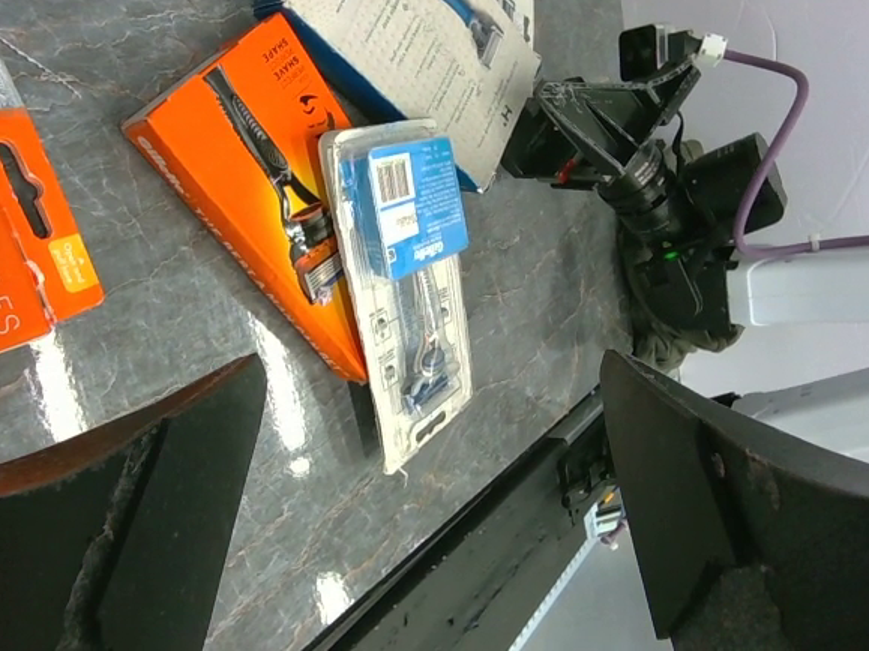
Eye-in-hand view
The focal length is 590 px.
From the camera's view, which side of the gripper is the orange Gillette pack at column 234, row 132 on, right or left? left
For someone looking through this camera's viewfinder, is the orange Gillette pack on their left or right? left
